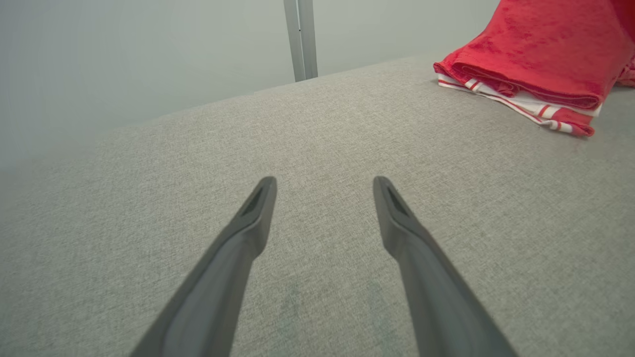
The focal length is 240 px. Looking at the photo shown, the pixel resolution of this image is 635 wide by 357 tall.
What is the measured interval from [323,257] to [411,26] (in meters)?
0.831

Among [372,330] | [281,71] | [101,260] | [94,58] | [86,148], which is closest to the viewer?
[372,330]

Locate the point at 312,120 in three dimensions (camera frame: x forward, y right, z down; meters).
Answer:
(0.276, -0.006, -0.058)

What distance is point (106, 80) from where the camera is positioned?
0.510 meters

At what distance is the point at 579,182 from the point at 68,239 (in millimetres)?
414

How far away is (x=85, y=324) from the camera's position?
0.132m

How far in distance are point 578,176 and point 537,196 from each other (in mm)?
57

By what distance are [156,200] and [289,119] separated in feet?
0.518

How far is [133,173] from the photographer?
22.9cm

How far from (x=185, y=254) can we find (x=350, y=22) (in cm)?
71.2

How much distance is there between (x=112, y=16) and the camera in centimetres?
45.5

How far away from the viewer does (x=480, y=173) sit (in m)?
0.200

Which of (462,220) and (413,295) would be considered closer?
(413,295)

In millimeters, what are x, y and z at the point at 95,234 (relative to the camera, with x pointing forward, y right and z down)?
(178, -170, 49)

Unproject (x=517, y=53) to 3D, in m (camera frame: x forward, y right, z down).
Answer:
(0.282, 0.242, -0.143)

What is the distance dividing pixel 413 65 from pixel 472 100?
0.154 metres

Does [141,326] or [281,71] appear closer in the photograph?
[141,326]

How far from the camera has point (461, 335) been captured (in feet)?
0.169

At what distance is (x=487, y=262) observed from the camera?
0.490ft

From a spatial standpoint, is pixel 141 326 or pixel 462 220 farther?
pixel 462 220

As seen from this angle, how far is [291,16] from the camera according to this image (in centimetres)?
59.6

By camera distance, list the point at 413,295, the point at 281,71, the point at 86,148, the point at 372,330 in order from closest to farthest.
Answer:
the point at 413,295 < the point at 372,330 < the point at 86,148 < the point at 281,71

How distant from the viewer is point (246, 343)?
125 mm
